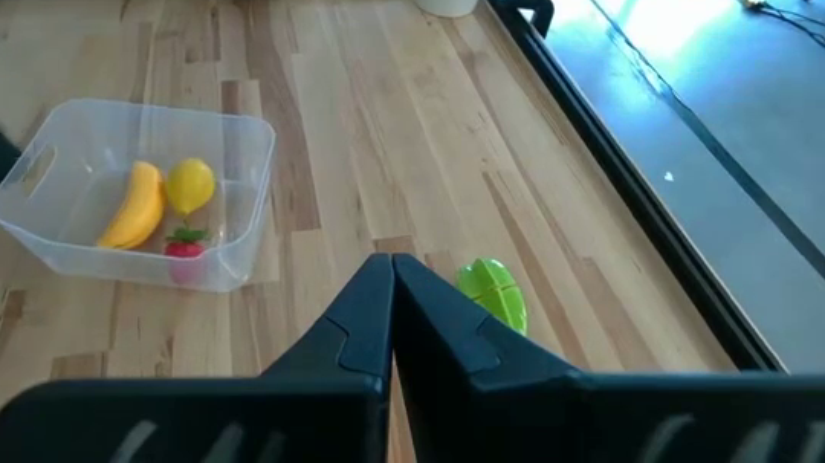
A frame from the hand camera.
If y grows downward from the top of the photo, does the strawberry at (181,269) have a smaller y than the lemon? no
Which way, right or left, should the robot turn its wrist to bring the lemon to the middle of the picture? left
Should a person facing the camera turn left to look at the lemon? no
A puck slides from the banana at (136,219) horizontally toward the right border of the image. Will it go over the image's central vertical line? yes
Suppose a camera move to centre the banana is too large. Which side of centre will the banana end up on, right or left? right
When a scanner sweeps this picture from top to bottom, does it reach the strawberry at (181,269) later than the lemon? yes
